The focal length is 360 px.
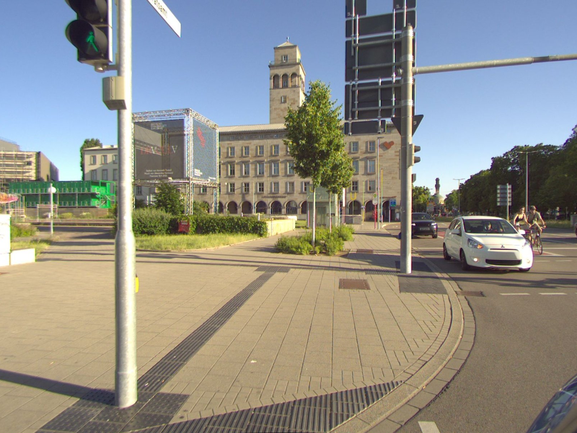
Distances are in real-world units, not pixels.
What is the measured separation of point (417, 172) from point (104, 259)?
9.46 meters

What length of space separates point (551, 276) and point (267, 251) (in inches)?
328

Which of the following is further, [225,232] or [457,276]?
[225,232]

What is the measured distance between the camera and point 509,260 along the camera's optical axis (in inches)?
366

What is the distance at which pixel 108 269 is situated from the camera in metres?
9.22

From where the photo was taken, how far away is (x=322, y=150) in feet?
45.3

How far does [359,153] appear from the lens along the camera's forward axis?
77.7 m

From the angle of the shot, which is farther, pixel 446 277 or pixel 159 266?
pixel 159 266

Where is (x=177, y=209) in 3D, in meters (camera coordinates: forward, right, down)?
(26.81, -8.35, -0.52)

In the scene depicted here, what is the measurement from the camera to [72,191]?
78311mm

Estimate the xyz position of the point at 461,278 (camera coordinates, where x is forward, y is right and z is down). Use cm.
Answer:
(850, 406, 140)

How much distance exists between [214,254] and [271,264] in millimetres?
2754

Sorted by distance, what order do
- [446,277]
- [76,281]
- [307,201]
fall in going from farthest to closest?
[307,201]
[446,277]
[76,281]

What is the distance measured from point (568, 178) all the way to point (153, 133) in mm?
73783

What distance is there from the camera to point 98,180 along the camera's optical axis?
76885 mm

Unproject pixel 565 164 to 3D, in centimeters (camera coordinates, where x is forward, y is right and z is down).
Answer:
(6741, 5166, -933)

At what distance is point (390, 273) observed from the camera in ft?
29.5

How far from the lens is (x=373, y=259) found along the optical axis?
1143cm

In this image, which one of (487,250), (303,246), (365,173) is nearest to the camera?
(487,250)

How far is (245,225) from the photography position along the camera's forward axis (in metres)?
20.8

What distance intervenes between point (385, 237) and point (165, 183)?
54.1 feet

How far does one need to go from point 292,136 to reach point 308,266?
5805 mm

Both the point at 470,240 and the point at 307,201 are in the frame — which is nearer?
the point at 470,240
